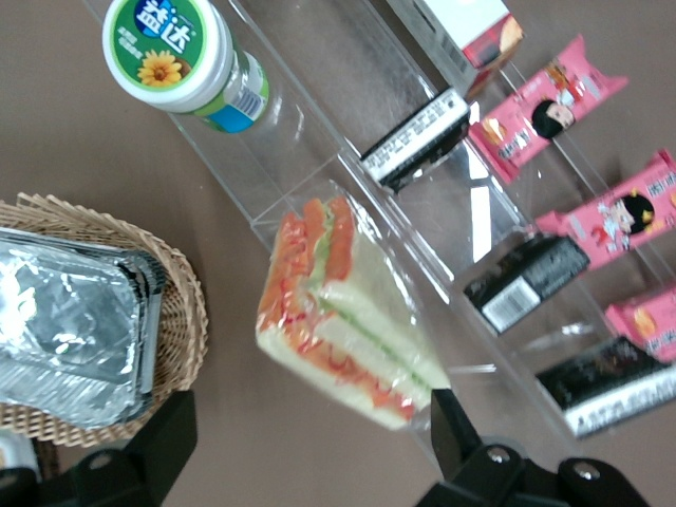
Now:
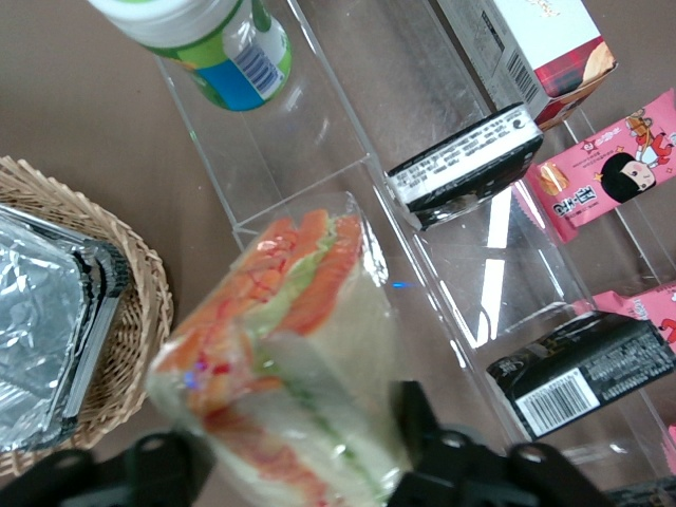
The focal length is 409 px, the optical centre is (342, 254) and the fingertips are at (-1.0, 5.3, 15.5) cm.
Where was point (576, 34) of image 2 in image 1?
[490, 12]
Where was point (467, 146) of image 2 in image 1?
[416, 127]
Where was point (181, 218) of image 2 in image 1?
[191, 216]
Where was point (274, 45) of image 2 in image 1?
[254, 80]
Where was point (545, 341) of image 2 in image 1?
[501, 262]
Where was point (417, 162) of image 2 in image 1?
[381, 146]
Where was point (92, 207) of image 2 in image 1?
[119, 223]
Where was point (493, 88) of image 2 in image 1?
[434, 59]
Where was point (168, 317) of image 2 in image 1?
[202, 301]
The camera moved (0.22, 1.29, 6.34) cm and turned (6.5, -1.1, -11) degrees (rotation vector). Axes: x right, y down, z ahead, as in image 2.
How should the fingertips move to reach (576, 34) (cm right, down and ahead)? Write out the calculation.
Same point in image 1: (490, 12)
Lens distortion: small
Without the rotation = (490, 12) rotated by (-6.5, 1.1, 11) degrees = (528, 100)
Shift in y = 100 - 34 = 66 px
Pixels from centre = 100 - 254 = -154 px
Depth = (focal length · move down - pixels from centre · move ahead) / shift = (409 · 1.29 - (-154) · 6.34) / 66 = (527.61 - (-976.36)) / 66 = 1503.97 / 66 = 22.8 cm
Right of the camera ≈ 13.3 cm
Down from the camera ≈ -12.5 cm
From the fingertips = (right, down, depth) - fingertips = (13.3, -12.5, 22.8) - (-1.0, 5.3, 15.5) = (14.3, -17.8, 7.3) cm
Would the fingertips close on that exact spot? no
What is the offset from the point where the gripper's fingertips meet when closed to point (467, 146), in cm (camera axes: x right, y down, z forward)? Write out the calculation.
Same point in image 1: (416, 127)
Lens distortion: small
Without the rotation = (416, 127) rotated by (-6.5, 1.1, 11) degrees = (440, 192)
Shift in y = 192 - 146 = 46 px
Pixels from centre = 192 - 254 = -62 px
Depth = (focal length · move down - pixels from centre · move ahead) / shift = (409 · 1.29 - (-62) · 6.34) / 46 = (527.61 - (-393.08)) / 46 = 920.69 / 46 = 20.0 cm
Right of the camera = (x - centre x) · depth / focal length = (467 - 342) · 20.0 / 409 = 6.1 cm
Down from the camera = (y - centre y) · depth / focal length = (146 - 254) · 20.0 / 409 = -5.3 cm
From the fingertips = (right, down, depth) - fingertips = (6.1, -5.3, 20.0) - (-1.0, 5.3, 15.5) = (7.1, -10.6, 4.5) cm
Would the fingertips close on that exact spot? no
